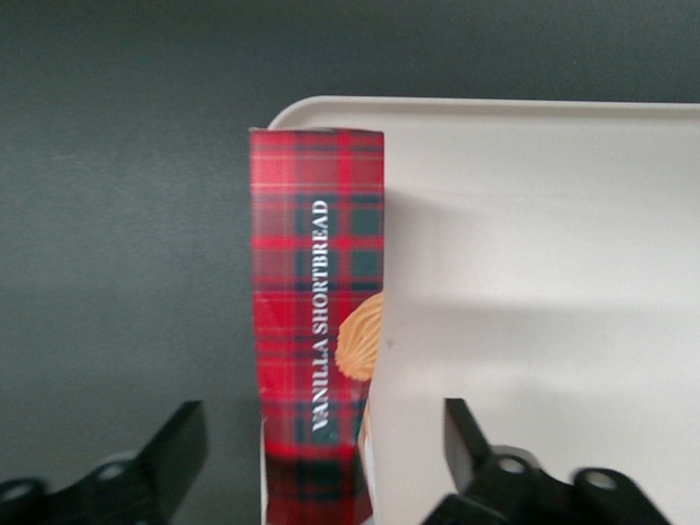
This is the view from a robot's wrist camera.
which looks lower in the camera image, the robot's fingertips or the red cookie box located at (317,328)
The robot's fingertips
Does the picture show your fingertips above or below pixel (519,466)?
Above
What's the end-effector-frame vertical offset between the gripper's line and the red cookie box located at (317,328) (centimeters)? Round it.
Up by 4 cm
